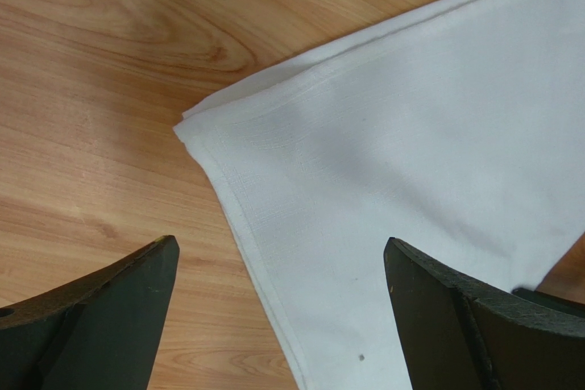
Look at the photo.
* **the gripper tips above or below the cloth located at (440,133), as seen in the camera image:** below
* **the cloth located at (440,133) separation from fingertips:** 6 in
